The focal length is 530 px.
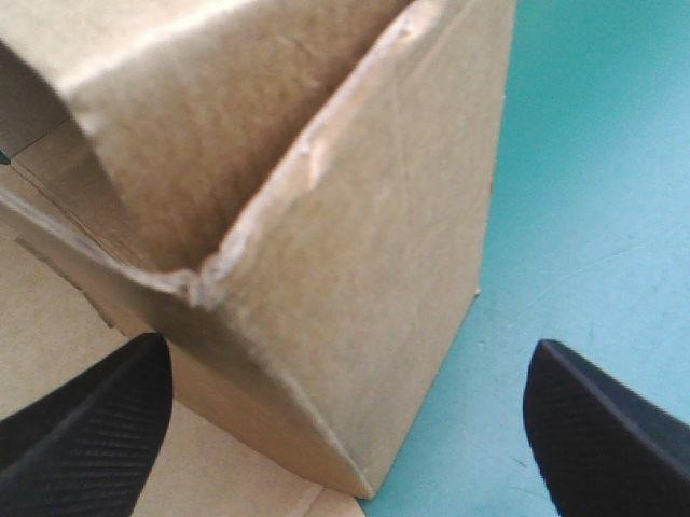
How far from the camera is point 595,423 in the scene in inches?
3.64

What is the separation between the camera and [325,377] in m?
0.116

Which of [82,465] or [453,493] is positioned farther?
[453,493]

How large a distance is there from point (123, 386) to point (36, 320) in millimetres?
208

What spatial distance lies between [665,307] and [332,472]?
0.163m

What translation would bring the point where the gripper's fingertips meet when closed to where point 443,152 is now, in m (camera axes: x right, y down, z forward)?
(0.022, -0.052, 0.005)

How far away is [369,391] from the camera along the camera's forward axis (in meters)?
0.148

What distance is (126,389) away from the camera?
0.323 feet

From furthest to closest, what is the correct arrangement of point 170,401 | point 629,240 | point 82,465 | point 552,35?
point 552,35 → point 629,240 → point 170,401 → point 82,465

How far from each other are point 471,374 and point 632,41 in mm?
236

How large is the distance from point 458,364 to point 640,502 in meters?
0.155

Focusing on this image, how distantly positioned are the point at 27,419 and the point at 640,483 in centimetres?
9.2

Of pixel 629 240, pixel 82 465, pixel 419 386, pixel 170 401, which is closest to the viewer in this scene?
pixel 82 465

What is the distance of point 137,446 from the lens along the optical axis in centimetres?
10.4

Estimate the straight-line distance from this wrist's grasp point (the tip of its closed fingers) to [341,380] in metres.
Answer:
0.004

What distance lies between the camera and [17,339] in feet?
0.870

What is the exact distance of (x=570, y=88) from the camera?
0.312m

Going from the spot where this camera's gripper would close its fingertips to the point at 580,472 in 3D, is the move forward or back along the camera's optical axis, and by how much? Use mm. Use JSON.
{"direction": "back", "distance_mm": 25}

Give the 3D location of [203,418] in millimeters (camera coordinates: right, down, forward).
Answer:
(-61, 80, 231)

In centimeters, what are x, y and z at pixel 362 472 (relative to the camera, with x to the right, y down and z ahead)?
(0.6, 7.8, 17.4)

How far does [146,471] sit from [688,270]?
23.9 centimetres

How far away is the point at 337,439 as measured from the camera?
0.459 ft

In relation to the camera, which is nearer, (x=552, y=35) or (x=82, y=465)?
(x=82, y=465)

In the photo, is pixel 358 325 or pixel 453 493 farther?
pixel 453 493

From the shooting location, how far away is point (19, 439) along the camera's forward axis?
0.076 meters

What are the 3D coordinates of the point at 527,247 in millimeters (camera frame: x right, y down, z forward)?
(89, 7, 259)

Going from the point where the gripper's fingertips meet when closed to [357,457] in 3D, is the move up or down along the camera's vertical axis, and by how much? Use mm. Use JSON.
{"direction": "down", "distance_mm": 36}
